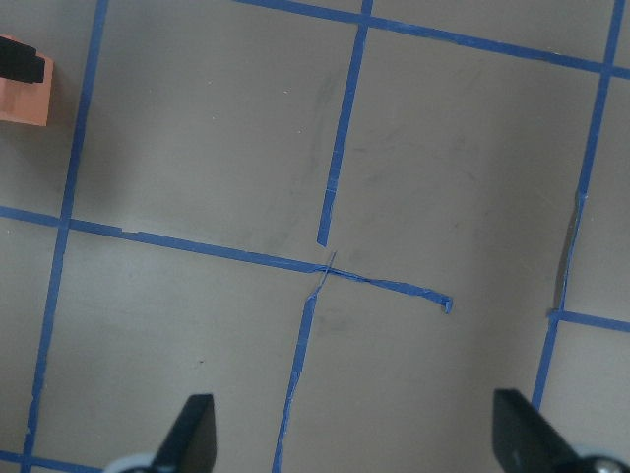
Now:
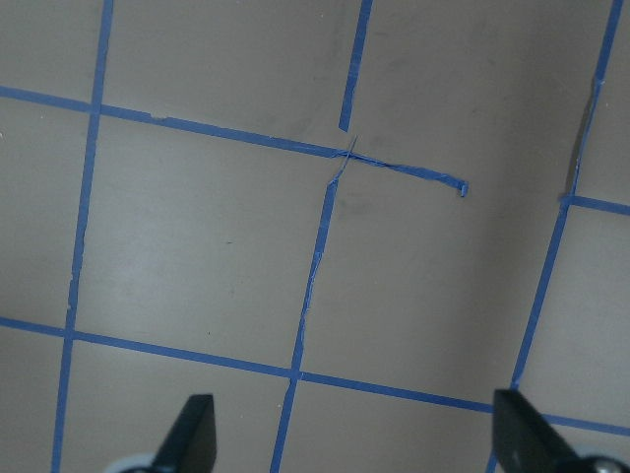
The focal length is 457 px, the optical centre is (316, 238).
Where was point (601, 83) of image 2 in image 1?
[585, 197]
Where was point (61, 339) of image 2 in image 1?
[18, 465]
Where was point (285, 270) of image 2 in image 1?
[261, 391]
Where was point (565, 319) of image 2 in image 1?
hidden
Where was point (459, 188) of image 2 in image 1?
[443, 304]
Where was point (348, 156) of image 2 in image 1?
[327, 271]
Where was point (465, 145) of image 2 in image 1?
[447, 260]
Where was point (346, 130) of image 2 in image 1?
[324, 245]
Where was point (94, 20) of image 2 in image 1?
[66, 135]
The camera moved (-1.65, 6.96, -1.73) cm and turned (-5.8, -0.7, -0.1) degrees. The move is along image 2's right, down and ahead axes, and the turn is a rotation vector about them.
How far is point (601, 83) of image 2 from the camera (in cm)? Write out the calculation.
Same point in image 1: (585, 197)
Lens distortion: small
With the camera's turn undone = (585, 197) rotated by (5.8, 0.7, 0.1) degrees = (597, 150)
Shift in y = 150 - 83 = 67 px
Pixels from centre = 150 - 238 = -88 px
Depth = (focal length · move down - pixels from centre · move ahead) / shift = (457 · 6.96 - (-88) · (-1.73)) / 67 = (3180.72 - 152.24) / 67 = 3028.48 / 67 = 45.2 cm
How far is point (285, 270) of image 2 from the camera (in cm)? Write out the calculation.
Same point in image 1: (261, 391)
Lens distortion: small
With the camera's turn undone = (261, 391) rotated by (5.8, 0.7, 0.1) degrees = (268, 341)
Shift in y = 341 - 270 = 71 px
Pixels from centre = 341 - 238 = 103 px
Depth = (focal length · move down - pixels from centre · move ahead) / shift = (457 · 6.96 - 103 · (-1.73)) / 71 = (3180.72 - (-178.19)) / 71 = 3358.91 / 71 = 47.3 cm
